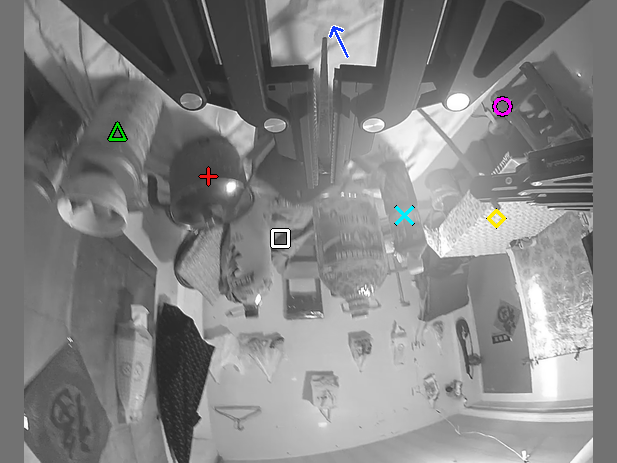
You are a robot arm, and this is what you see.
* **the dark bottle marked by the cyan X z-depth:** 0.558 m
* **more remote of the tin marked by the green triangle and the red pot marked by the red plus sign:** the red pot
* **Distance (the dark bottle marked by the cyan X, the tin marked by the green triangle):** 0.558 m
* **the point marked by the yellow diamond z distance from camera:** 1.500 m
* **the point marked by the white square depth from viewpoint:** 1.266 m
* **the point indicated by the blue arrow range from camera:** 0.314 m
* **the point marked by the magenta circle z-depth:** 1.131 m
